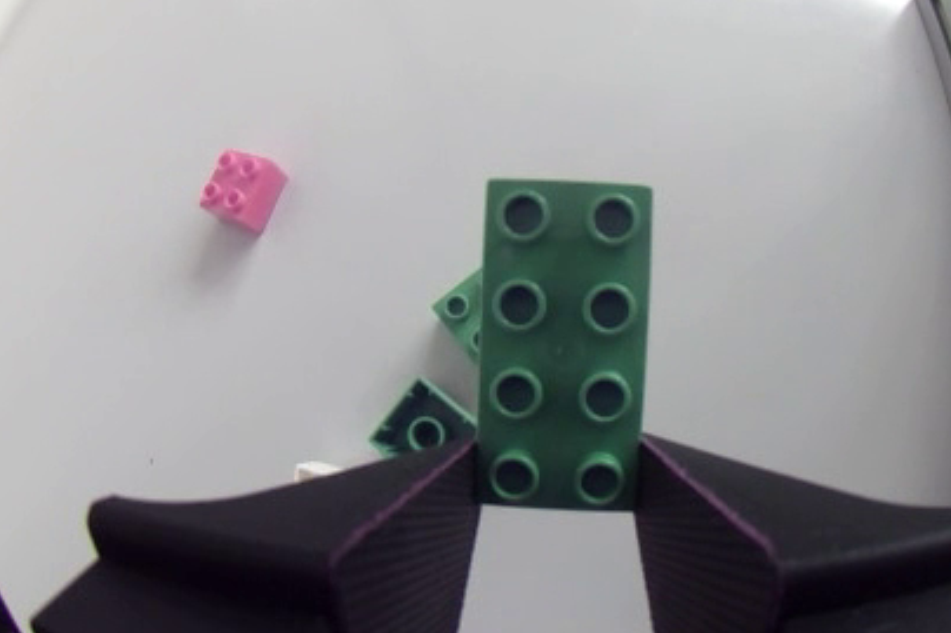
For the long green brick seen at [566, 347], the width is 2.9 cm.
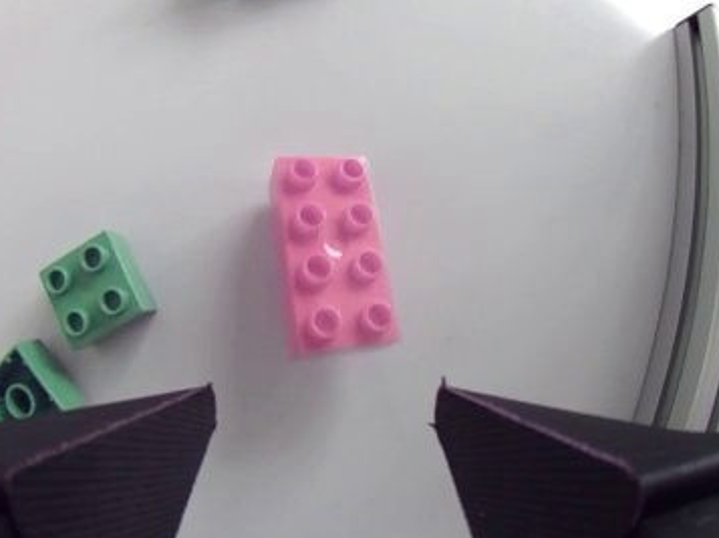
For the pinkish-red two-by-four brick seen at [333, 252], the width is 3.3 cm.
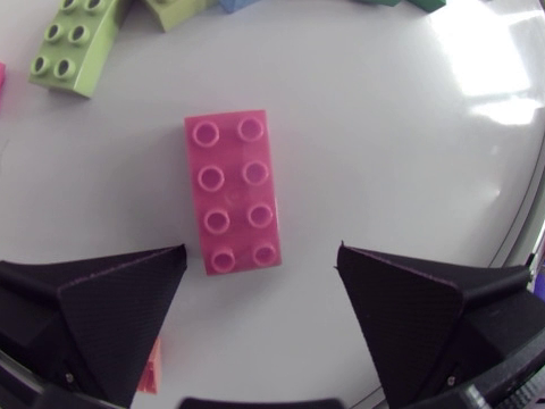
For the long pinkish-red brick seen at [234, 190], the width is 3.0 cm.
